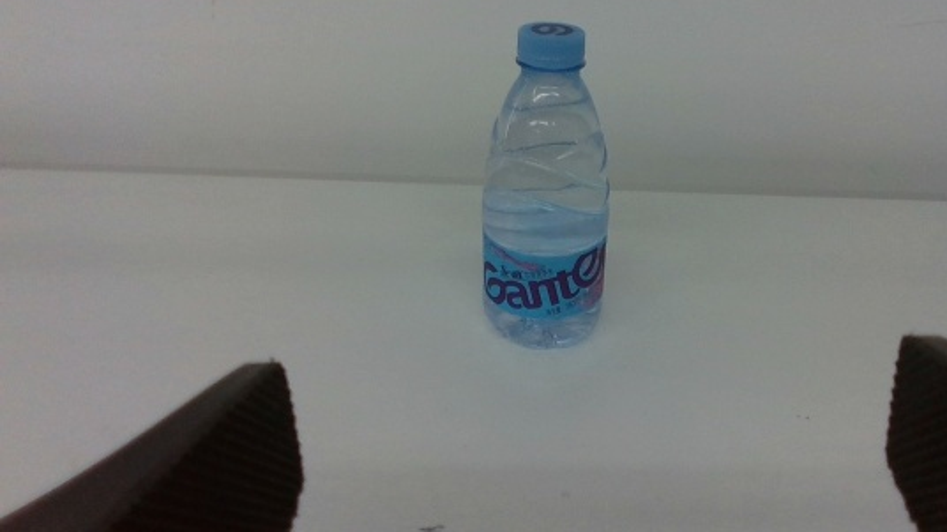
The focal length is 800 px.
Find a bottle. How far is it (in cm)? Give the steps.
Pixel: (548, 181)
Edge pixels: (484, 184), (608, 184)
Size in the image = 608 - 484 = 124 px
Actual size ≈ 6.3 cm
Distance from the camera = focal length · actual size / size in the image = 800 · 6.3 / 124 = 40.6 cm
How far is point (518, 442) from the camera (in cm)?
37.6
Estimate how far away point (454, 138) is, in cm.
65.4
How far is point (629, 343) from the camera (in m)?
0.449
